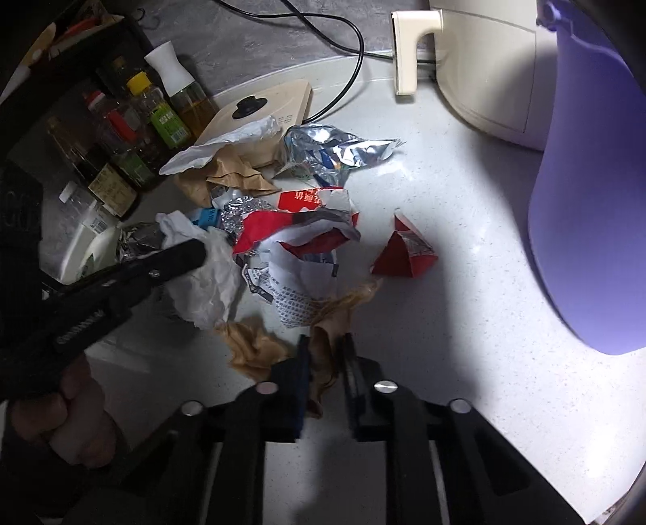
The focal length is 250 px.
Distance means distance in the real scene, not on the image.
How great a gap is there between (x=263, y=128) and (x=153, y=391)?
0.796ft

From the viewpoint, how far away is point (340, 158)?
18.7 cm

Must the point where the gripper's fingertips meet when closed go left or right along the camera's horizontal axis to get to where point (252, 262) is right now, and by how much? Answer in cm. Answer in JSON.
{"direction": "left", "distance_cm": 4.0}

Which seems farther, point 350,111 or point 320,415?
point 350,111

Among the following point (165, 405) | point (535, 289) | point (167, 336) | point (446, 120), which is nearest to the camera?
point (535, 289)

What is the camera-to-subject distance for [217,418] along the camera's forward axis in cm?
6.5

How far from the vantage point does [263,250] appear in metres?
0.121

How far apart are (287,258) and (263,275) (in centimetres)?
2.7

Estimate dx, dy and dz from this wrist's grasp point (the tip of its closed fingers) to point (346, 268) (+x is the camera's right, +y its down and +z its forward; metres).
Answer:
(0.014, -0.042, 0.036)

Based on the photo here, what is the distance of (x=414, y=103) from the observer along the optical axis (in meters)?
0.243

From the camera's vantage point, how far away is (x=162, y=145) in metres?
0.312

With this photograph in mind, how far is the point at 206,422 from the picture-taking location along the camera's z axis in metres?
0.061

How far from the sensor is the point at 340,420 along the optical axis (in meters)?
0.123

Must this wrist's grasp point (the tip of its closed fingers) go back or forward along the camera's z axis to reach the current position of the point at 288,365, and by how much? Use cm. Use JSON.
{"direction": "back", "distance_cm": 3.6}

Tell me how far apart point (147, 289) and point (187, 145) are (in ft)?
1.198

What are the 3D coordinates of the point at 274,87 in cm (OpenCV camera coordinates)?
(-8.1, -31.2, 31.7)

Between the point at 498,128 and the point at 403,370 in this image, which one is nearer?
the point at 403,370

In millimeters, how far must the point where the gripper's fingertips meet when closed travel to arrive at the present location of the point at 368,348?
27

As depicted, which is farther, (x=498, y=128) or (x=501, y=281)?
(x=498, y=128)

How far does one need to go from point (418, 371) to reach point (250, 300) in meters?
0.122

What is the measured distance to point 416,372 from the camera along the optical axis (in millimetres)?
124

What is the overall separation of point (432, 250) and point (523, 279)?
69 millimetres

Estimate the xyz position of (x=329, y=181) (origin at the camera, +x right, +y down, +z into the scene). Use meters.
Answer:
(0.005, -0.077, 0.190)

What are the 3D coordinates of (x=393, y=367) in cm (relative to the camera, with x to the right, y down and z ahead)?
(3.9, 5.1, 12.9)

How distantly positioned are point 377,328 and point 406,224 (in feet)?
0.220

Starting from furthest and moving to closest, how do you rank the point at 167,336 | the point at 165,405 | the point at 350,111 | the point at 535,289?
the point at 350,111 > the point at 167,336 > the point at 165,405 > the point at 535,289

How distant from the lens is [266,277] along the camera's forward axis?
132 mm
